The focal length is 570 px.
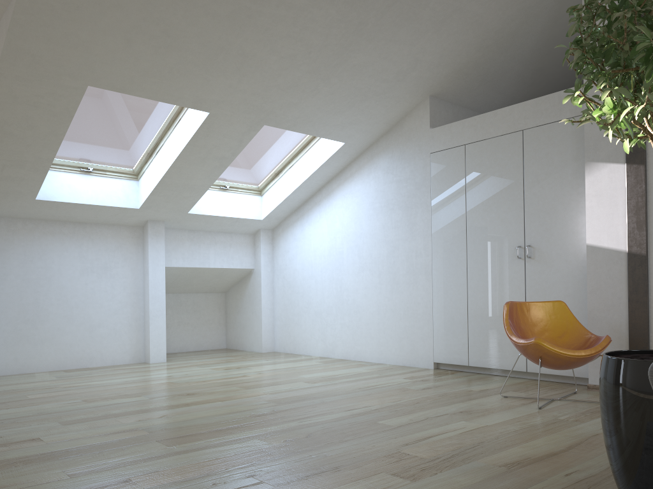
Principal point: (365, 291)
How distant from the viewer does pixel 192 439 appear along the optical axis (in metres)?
3.13

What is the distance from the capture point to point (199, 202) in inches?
275

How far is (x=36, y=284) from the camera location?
6.10 meters

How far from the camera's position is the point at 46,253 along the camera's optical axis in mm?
6174

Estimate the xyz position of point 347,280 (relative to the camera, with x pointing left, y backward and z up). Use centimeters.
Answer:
(22, -683, 13)

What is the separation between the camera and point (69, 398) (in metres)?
4.49

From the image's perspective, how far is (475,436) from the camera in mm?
3109

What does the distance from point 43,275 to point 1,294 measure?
0.44 meters

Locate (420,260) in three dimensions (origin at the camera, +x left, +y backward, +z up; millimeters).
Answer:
(-581, -5994, 325)

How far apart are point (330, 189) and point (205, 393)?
334 cm

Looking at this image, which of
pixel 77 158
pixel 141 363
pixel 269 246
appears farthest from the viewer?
pixel 269 246

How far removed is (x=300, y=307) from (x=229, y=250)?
1263 mm

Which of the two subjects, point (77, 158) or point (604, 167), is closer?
point (604, 167)

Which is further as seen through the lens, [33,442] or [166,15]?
[166,15]

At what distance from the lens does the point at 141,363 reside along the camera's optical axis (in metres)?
6.80

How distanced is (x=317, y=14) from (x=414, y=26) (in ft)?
2.98

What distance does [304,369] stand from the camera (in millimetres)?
5998

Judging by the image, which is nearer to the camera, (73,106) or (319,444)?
(319,444)

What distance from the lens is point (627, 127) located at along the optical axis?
6.65 feet

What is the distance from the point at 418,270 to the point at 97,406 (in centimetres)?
332

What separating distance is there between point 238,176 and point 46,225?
2.23 meters

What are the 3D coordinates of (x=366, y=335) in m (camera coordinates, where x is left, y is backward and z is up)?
(-0.02, -6.60, -0.51)

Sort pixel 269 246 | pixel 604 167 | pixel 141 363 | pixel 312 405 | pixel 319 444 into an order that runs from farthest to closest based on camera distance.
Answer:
pixel 269 246 → pixel 141 363 → pixel 604 167 → pixel 312 405 → pixel 319 444
